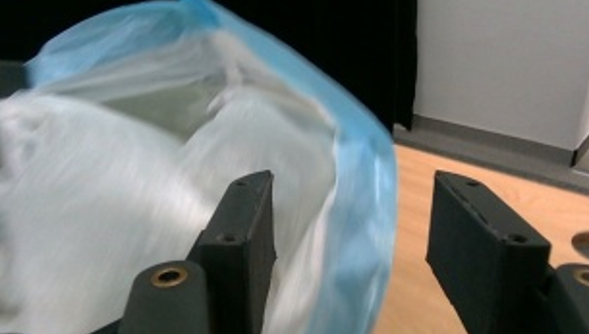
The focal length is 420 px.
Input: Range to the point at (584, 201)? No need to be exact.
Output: The estimated depth of the point at (584, 201) from the camera is 0.4 metres.
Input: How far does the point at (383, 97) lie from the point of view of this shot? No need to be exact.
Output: The distance from the camera to the point at (383, 97) is 1.7 metres.
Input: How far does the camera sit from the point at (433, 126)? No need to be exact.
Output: The scene depth at the point at (433, 126) is 1.9 metres.
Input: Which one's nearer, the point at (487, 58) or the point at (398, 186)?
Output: Depth-wise, of the point at (487, 58) and the point at (398, 186), the nearer is the point at (398, 186).
